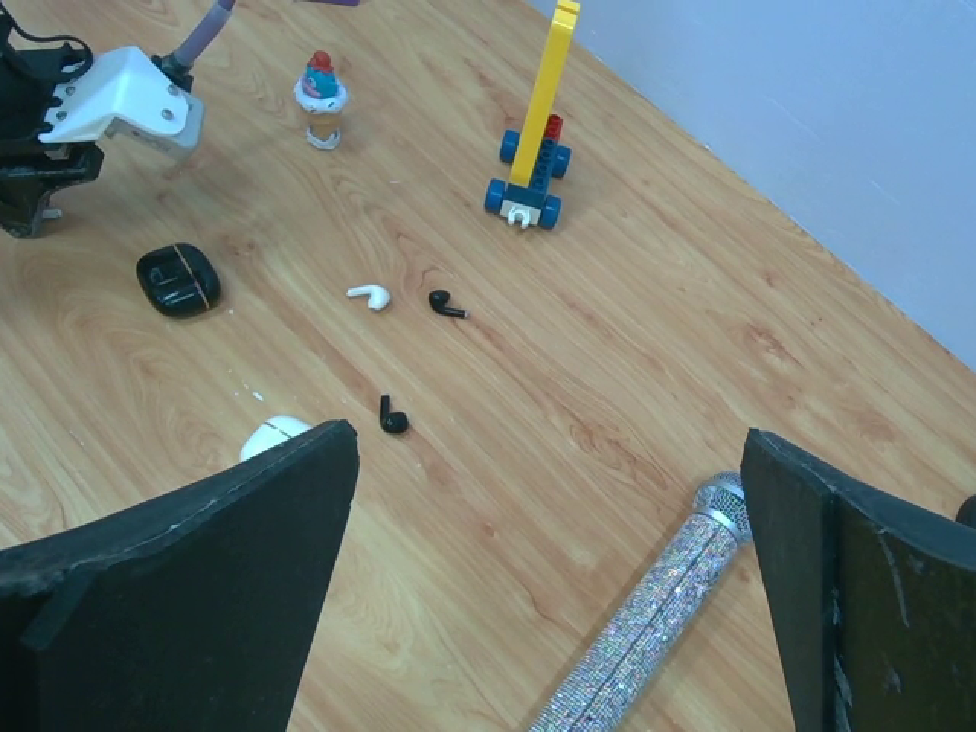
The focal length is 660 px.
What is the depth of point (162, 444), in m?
0.402
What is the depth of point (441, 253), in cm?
52.8
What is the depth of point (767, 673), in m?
0.431
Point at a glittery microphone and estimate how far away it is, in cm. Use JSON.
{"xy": [595, 697], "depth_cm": 36.4}
